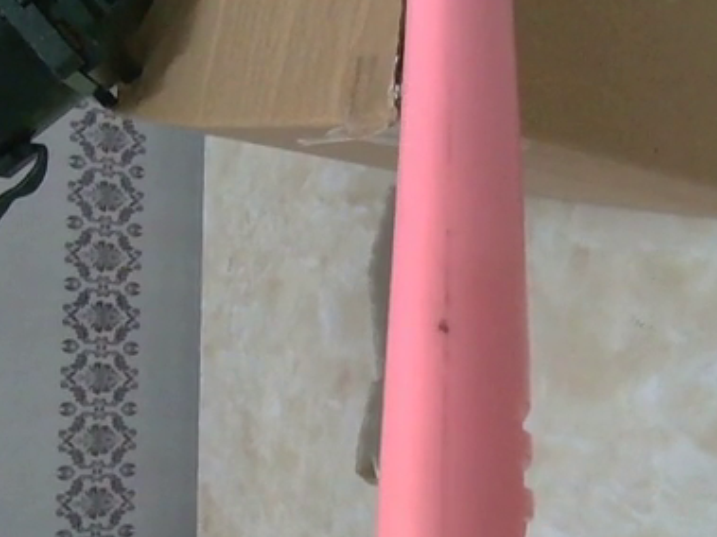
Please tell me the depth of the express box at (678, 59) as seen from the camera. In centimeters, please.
Along the camera's viewing axis, the express box at (678, 59) is 16.2 cm out.

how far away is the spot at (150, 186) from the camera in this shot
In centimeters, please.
The camera sees the spot at (150, 186) at a depth of 79.6 cm.

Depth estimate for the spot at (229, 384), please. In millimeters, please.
The spot at (229, 384) lies at roughly 635 mm from the camera.

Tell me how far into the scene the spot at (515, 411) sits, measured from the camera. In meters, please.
The distance between the lens and the spot at (515, 411) is 0.065 m.

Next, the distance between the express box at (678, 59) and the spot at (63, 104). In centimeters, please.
The vector from the express box at (678, 59) to the spot at (63, 104) has a length of 22.0 cm.

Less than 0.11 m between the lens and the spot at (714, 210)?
No.

